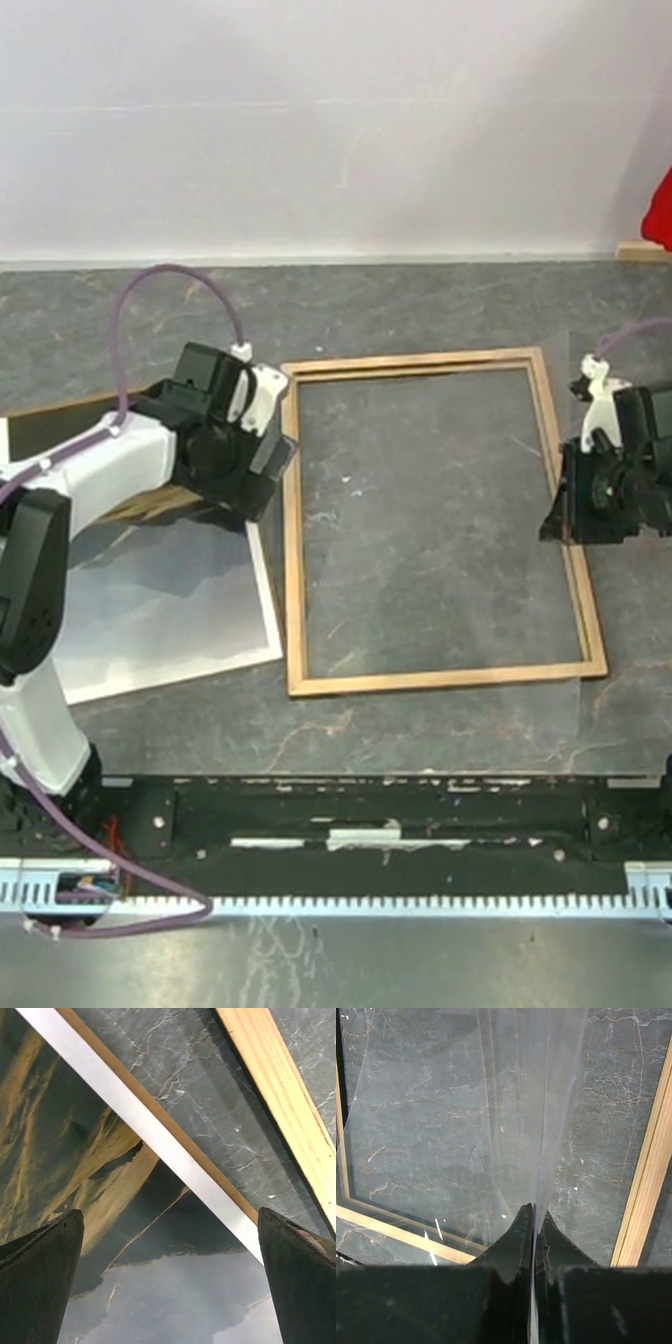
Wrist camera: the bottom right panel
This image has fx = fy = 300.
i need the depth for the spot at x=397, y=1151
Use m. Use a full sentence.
The spot at x=397, y=1151 has a depth from the camera of 0.323 m.
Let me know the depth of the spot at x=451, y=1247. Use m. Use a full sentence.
In this image, the depth of the spot at x=451, y=1247 is roughly 0.328 m.
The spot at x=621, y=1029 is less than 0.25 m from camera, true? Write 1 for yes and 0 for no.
1
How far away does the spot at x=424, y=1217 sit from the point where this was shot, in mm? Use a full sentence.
The distance from the camera to the spot at x=424, y=1217 is 333 mm.
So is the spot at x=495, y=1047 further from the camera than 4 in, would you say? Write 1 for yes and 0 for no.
1
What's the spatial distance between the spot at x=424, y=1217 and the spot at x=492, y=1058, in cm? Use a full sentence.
Measured point to point, the spot at x=424, y=1217 and the spot at x=492, y=1058 are 18.1 cm apart.
